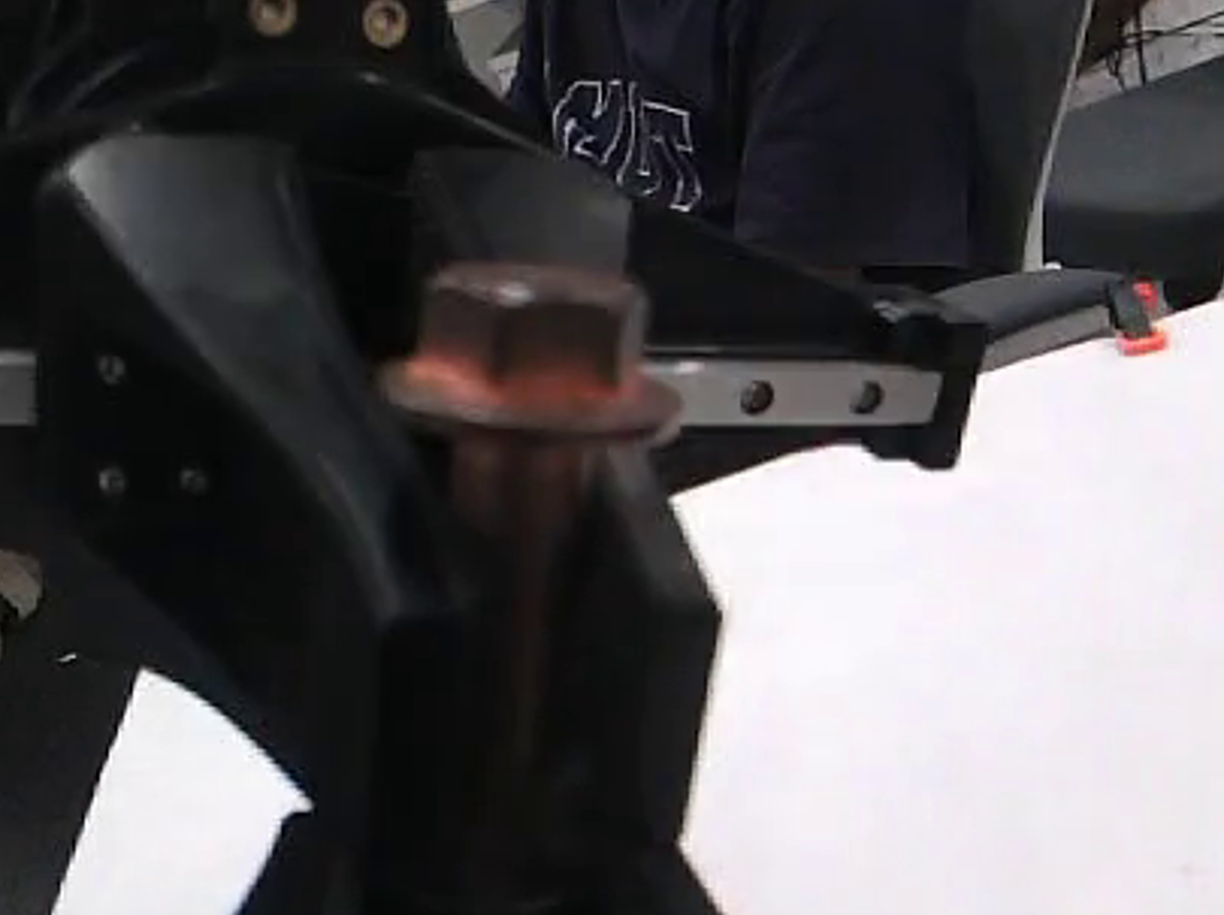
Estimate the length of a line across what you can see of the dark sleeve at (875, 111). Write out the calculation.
Physical span ≈ 13.0 cm
Opposite edges: (748, 111), (971, 111)
Span in the image = 971 − 748 = 223 px
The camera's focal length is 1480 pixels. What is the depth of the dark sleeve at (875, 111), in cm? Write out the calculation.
Distance from the camera = focal length × physical span ÷ span in the image = 1480 × 13.0 ÷ 223 = 86.3 cm
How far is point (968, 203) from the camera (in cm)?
91.4
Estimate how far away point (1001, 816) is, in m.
0.406
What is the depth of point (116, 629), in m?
0.133
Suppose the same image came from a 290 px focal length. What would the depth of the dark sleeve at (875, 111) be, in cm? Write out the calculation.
Distance from the camera = focal length × physical span ÷ span in the image = 290 × 13.0 ÷ 223 = 16.9 cm
